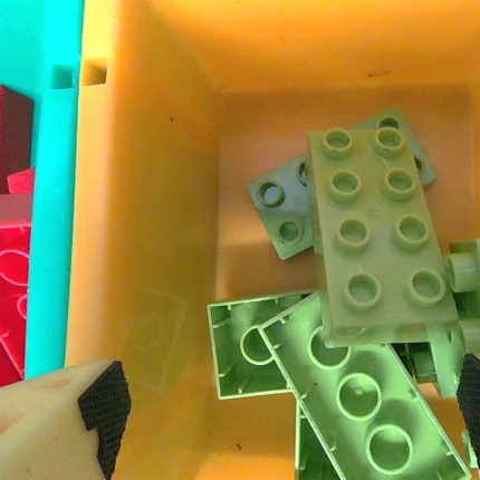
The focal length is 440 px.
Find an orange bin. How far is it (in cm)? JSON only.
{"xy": [224, 50], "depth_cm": 14.3}
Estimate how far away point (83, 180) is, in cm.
10.2
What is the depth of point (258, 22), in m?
0.127
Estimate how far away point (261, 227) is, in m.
0.169
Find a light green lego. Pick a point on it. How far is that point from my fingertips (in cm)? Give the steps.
Where the fingertips would meet: pixel (294, 377), depth ~ 9.3 cm
Light green lego: pixel (383, 287), depth ~ 11.0 cm
Forward = object depth - fingertip depth = 11.0 - 9.3 = 1.7 cm
Right of the fingertips ~ 2.3 cm
Down from the fingertips ~ -1.6 cm
Total distance = sqrt(forward**2 + right**2 + down**2) = sqrt(1.7**2 + 2.3**2 + (-1.6)**2) = 3.3 cm
